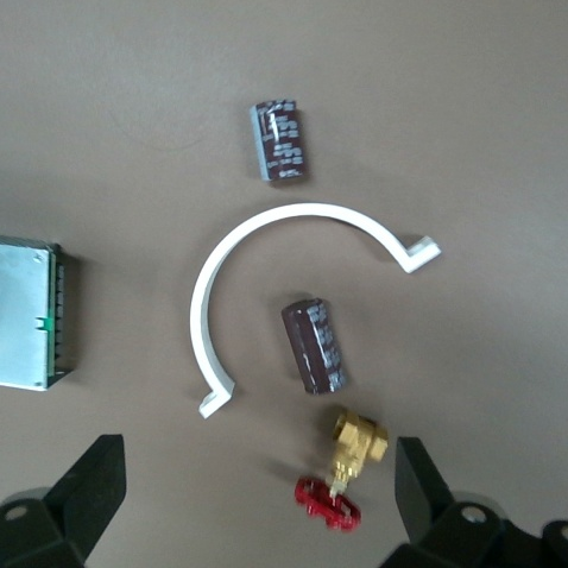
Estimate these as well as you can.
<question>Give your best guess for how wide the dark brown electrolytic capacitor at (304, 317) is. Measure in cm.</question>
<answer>Looks like 2.9 centimetres.</answer>
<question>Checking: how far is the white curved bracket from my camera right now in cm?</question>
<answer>29.7 centimetres.</answer>
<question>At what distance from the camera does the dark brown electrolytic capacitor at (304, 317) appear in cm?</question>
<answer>Roughly 30.7 centimetres from the viewpoint.</answer>
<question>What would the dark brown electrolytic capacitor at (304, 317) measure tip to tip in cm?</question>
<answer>It measures roughly 6.6 centimetres.</answer>
